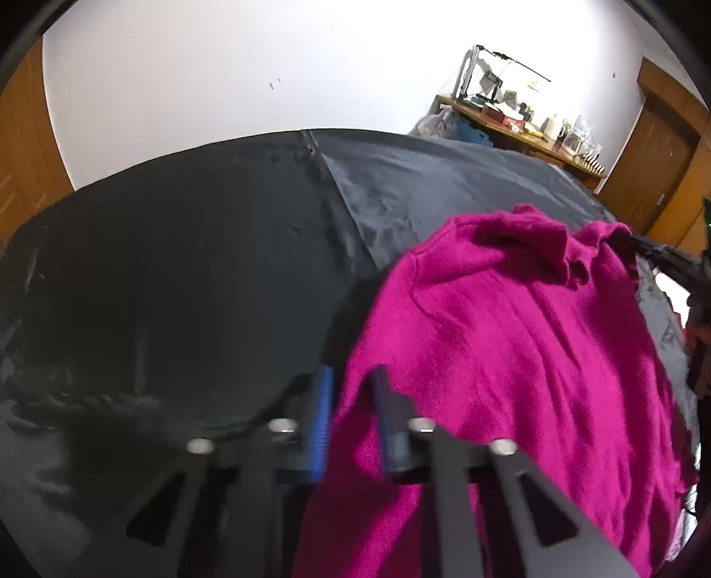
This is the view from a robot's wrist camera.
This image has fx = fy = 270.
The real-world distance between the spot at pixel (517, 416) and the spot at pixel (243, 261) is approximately 8.0 in.
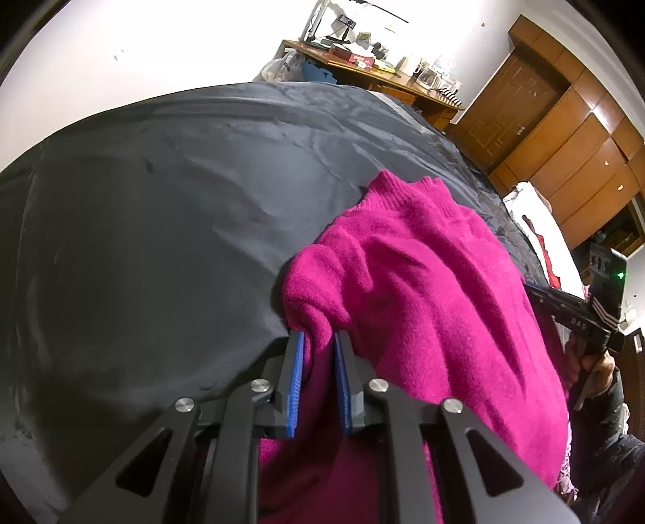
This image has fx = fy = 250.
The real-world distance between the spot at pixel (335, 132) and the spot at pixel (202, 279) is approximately 9.3 in.
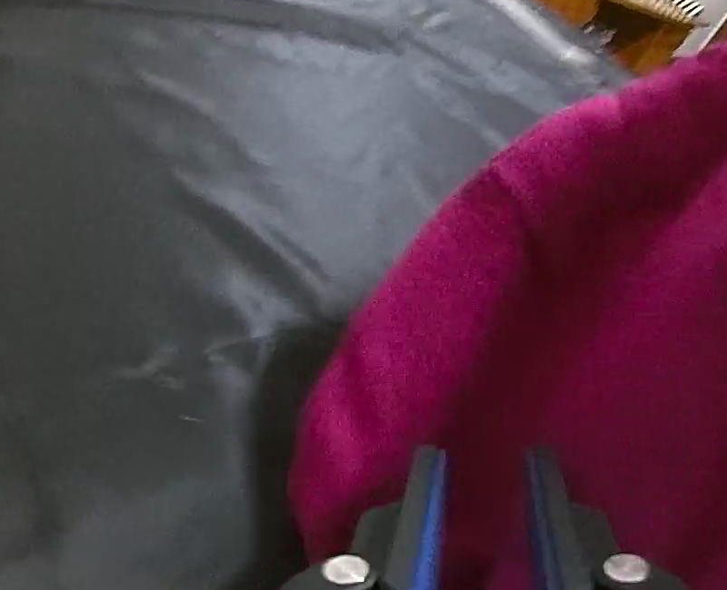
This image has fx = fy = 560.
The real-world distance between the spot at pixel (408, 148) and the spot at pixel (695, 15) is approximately 99.8 in.
